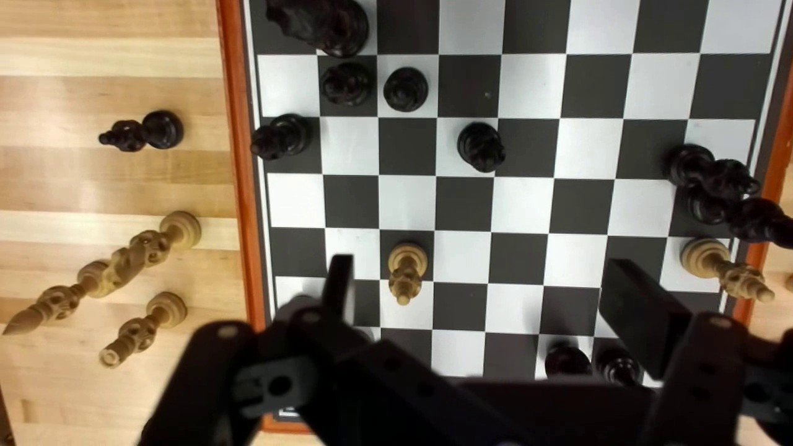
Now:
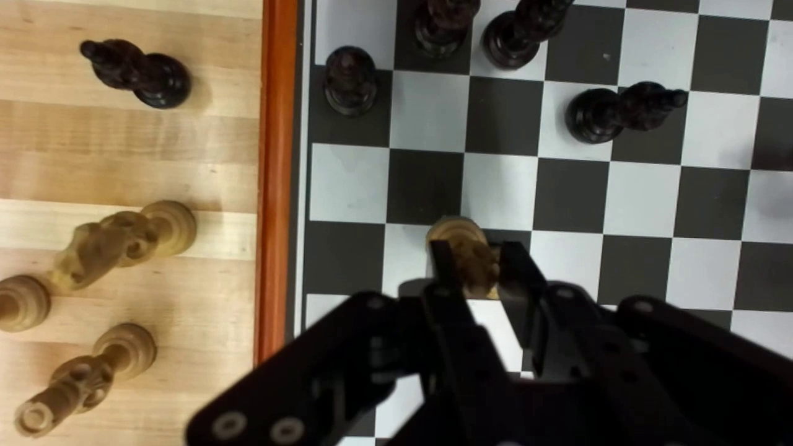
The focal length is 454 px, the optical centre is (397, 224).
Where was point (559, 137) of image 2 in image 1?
[452, 160]
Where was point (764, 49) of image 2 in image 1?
[627, 79]
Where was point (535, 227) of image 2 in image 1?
[437, 227]
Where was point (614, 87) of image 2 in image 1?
[495, 119]
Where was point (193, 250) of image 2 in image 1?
[201, 244]
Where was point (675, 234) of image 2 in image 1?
[550, 230]
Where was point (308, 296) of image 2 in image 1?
[276, 278]
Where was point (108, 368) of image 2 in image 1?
[152, 325]
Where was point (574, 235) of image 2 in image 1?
[466, 232]
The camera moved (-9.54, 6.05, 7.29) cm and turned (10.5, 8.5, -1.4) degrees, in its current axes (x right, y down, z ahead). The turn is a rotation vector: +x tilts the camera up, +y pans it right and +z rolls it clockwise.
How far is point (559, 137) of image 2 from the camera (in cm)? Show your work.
In image 1: (452, 160)
Lens distortion: small
With the camera's turn undone = (452, 160) rotated by (-10.5, -8.5, 1.4) degrees = (385, 244)
Shift in x = 385 - 559 = -174 px
Pixels from centre = 385 - 397 = -12 px
Depth = (focal length * move right - pixels from centre * move ahead) / shift = (454 * (-9.54) - (-12) * 7.29) / (-174) = (-4331.16 - (-87.48)) / (-174) = -4243.68 / (-174) = 24.4 cm
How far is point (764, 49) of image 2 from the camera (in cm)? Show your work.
In image 1: (627, 79)
Lens distortion: small
With the camera's turn undone = (627, 79) rotated by (-10.5, -8.5, 1.4) degrees = (543, 177)
Shift in x = 543 - 764 = -221 px
Pixels from centre = 543 - 397 = 146 px
Depth = (focal length * move right - pixels from centre * move ahead) / shift = (454 * (-9.54) - 146 * 7.29) / (-221) = (-4331.16 - 1064.34) / (-221) = -5395.5 / (-221) = 24.4 cm
